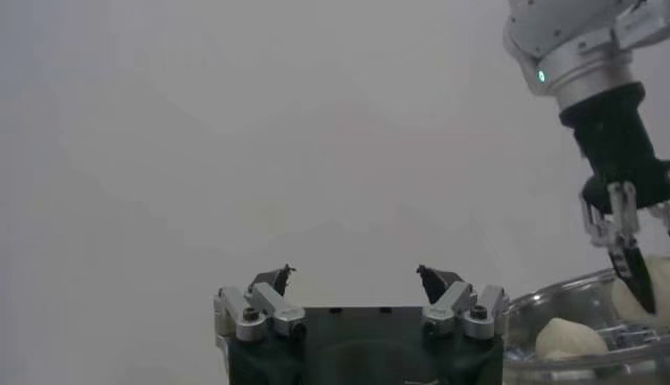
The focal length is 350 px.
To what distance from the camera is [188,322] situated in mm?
551

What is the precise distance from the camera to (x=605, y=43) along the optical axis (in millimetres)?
286

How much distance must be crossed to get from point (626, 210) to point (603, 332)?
252mm

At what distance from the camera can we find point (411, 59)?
0.571m

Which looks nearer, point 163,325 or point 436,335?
point 436,335

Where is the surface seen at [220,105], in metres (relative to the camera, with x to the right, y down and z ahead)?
(-0.186, -0.150, 0.557)

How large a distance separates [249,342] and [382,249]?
0.432 m

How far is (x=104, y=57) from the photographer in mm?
552

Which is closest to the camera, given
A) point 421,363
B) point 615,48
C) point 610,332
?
point 421,363

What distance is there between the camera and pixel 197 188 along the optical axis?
55.5cm

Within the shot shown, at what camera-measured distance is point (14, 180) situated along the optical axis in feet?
1.769

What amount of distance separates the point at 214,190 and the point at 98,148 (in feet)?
0.638

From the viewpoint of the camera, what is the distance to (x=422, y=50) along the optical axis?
57.2 cm

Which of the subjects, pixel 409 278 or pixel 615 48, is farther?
pixel 409 278

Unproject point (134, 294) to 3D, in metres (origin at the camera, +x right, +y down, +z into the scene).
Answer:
(-0.321, 0.154, 0.548)

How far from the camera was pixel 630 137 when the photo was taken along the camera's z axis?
299 mm

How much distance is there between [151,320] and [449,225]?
1.660 ft

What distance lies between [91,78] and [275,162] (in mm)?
324

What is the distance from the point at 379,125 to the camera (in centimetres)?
56.6

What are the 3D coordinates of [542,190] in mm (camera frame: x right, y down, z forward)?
(346, -12, 571)

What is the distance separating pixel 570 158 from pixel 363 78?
369mm

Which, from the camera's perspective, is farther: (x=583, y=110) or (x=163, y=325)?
(x=163, y=325)

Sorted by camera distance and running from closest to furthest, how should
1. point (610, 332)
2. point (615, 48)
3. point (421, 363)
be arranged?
point (421, 363), point (615, 48), point (610, 332)
